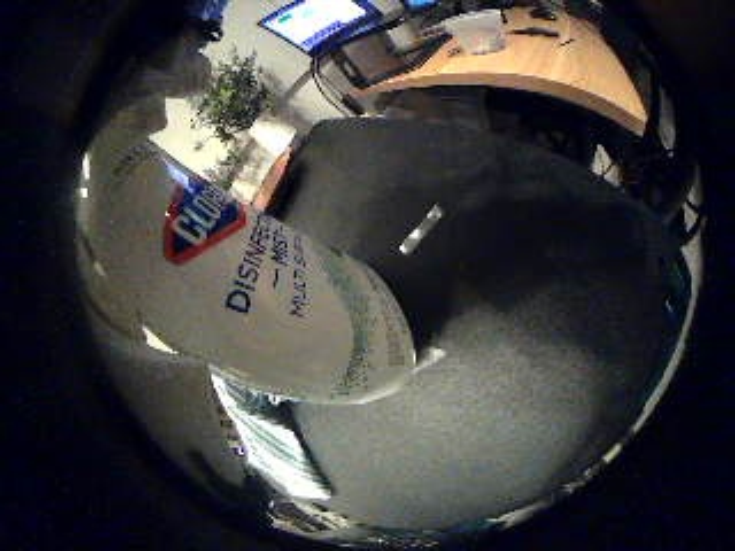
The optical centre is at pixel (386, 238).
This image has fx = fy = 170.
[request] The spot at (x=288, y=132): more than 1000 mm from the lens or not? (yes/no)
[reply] no
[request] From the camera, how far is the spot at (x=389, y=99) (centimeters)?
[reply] 65.3
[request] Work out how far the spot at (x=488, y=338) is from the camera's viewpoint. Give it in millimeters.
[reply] 76
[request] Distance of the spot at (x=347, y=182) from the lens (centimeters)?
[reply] 21.4
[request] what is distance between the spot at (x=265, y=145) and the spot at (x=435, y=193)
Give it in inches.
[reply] 21.5
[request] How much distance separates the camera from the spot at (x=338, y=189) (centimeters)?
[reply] 22.2
